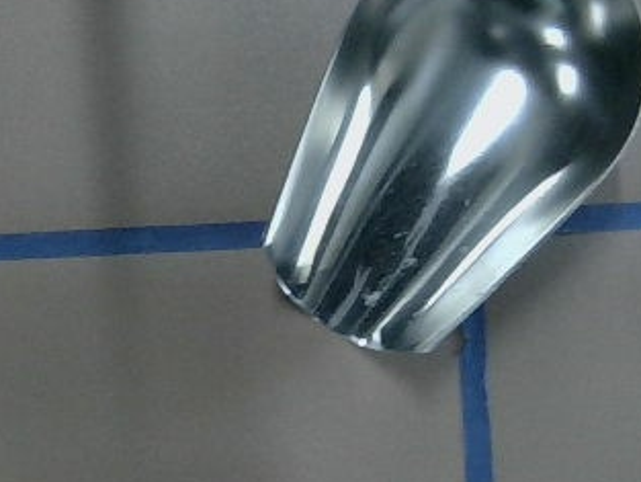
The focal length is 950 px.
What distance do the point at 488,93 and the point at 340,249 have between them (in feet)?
0.234

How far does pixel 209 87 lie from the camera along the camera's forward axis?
352 mm

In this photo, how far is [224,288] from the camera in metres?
0.345

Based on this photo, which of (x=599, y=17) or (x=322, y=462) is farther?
(x=322, y=462)

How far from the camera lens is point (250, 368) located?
34.3 cm

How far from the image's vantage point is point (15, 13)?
0.357 metres

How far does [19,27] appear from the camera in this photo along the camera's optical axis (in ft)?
1.169

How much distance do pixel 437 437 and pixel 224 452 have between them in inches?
3.05

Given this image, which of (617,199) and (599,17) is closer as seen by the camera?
(599,17)

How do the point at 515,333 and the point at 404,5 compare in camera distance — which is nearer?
the point at 404,5

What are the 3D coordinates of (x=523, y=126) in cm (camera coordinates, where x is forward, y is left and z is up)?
(32.2, -6.7, 3.8)

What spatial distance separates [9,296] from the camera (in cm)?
34.8

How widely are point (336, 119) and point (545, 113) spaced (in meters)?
0.069

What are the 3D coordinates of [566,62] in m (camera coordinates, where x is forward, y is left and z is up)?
(0.319, -0.080, 0.058)

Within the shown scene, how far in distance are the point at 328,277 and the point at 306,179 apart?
0.117 ft

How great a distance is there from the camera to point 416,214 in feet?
1.071

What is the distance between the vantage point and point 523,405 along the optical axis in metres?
0.338

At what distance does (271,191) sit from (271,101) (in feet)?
0.108

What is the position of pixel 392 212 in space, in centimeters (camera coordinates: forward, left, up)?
(32.7, -2.4, 1.0)

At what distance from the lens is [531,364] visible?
0.339 meters

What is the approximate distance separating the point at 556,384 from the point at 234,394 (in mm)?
115
